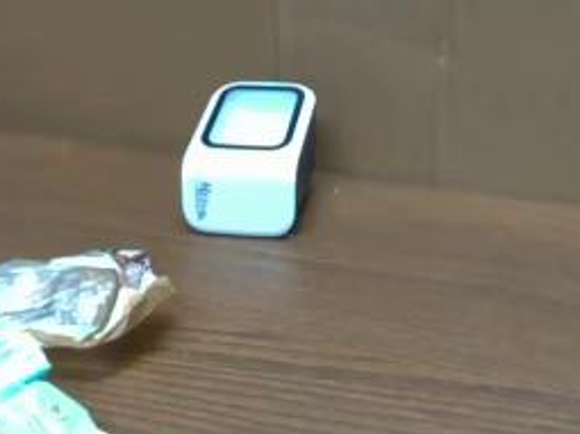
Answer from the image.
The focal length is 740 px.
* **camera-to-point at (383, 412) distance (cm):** 38.2
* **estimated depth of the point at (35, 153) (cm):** 76.0
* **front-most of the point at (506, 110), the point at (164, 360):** point at (164, 360)
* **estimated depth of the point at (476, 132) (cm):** 61.0
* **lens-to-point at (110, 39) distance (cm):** 73.4
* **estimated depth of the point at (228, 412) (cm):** 38.9
